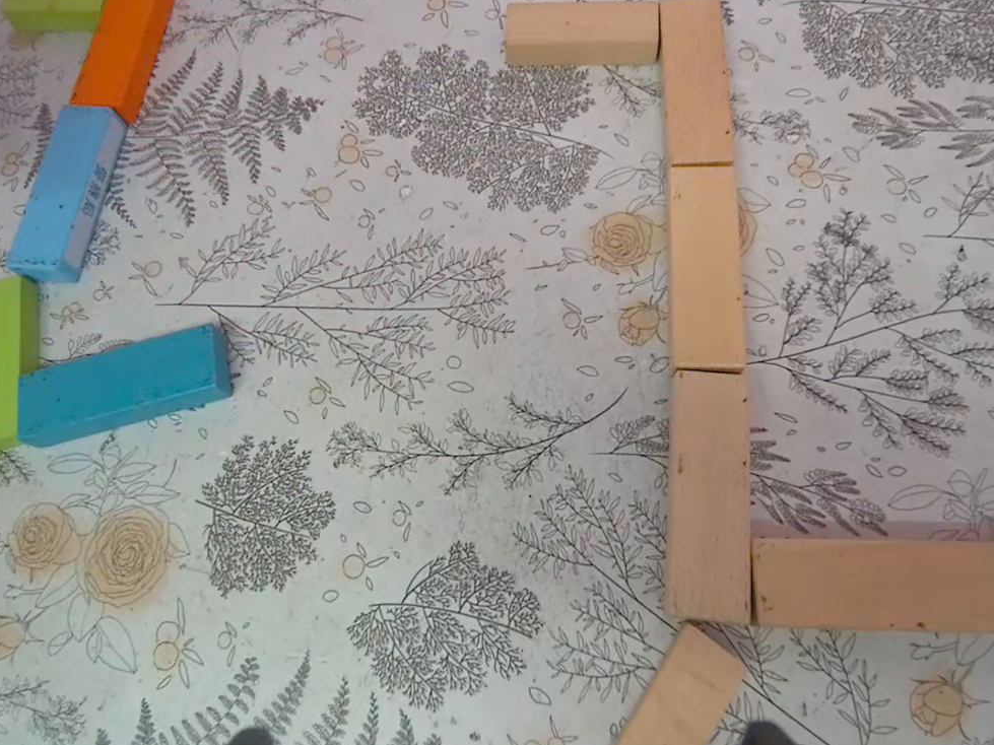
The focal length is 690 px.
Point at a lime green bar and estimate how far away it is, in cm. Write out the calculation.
Pixel: (3, 299)
Opposite edges: (0, 449), (7, 277)
Size in the image = sqrt((7 - 0)^2 + (449 - 277)^2) = 172 px
Real size: about 7.8 cm
Distance from the camera = focal length * real size / size in the image = 690 * 7.8 / 172 = 31.3 cm
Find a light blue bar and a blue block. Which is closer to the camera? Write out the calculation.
Light blue bar: pixel (71, 185), depth: about 33.5 cm
Blue block: pixel (159, 376), depth: about 29.9 cm
Depths: 29.9 < 33.5
Closer: blue block
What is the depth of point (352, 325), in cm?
31.5
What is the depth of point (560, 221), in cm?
32.2
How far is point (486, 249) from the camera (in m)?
0.321
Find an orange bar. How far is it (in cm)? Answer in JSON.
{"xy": [125, 46], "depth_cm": 36.0}
